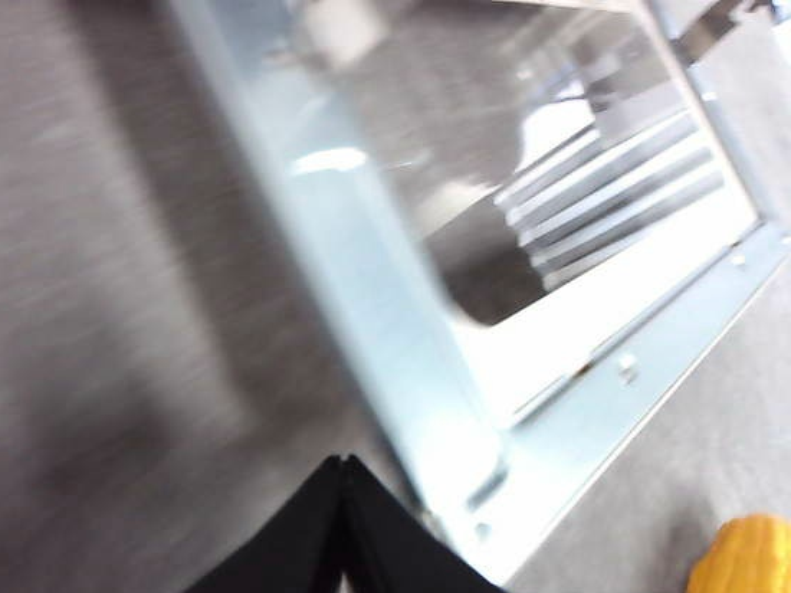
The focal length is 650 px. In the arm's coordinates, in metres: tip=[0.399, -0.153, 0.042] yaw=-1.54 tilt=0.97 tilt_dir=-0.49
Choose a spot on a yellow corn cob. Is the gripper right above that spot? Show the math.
Yellow corn cob: pixel (741, 579)
Spot straight below the gripper: (346, 503)
Gap right in the picture ≈ 0.174 m
Gap up in the picture ≈ -0.003 m
Picture right, in the arm's axes = (cos(yaw), sin(yaw)) = (cos(-1.54), sin(-1.54)) = (0.031, -1.000)
Picture up, in the arm's axes = (-sin(yaw), cos(yaw)) = (1.000, 0.031)
Move = gap right · picture right + gap up · picture up = 0.174 · (0.031, -1.000) + (-0.003) · (1.000, 0.031) = (0.002, -0.174) m
Goal = tip + move = (0.399, -0.153) + (0.002, -0.174) = (0.401, -0.327) m
Length of the move = √(0.002² + (-0.174)²) = 0.174 m
Lined up (within 0.02 m)? 0.174 ≥ 0.02, so no
